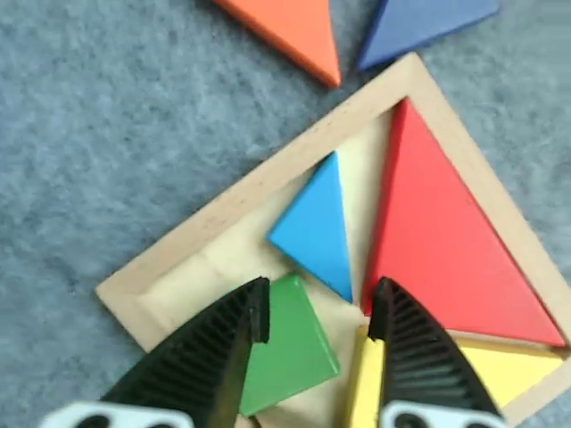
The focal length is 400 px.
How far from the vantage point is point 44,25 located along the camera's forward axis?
4.62 inches

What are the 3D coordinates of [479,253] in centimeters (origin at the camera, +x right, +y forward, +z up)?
(5.7, 12.6, -1.2)

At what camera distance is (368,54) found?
11.7 centimetres

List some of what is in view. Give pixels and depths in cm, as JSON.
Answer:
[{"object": "small blue triangle", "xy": [317, 227], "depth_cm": 12.1}, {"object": "big red triangle", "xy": [445, 251], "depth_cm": 12.4}, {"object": "square wooden tray", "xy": [258, 183], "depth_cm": 11.9}]

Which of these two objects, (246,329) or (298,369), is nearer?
(246,329)

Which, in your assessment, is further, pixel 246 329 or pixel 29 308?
pixel 29 308

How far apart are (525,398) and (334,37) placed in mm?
133

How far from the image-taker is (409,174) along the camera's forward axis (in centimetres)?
12.1

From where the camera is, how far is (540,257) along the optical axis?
12.9cm

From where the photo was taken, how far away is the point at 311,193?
11.9 cm

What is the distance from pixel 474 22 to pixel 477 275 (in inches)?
3.01

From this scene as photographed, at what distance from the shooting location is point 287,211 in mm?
121

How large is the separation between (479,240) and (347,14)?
0.264 ft

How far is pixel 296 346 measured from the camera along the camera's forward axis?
0.124 meters

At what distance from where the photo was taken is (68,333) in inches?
5.07

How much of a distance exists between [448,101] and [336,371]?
0.304 ft

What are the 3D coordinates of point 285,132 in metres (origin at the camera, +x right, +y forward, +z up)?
(-0.003, 0.127, 0.026)
